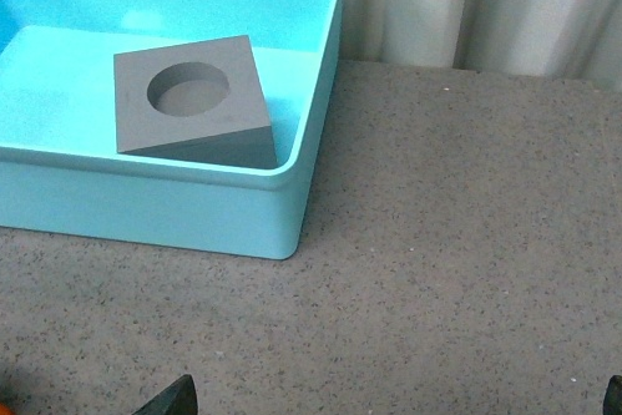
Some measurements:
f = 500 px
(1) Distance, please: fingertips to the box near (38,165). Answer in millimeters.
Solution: 259 millimeters
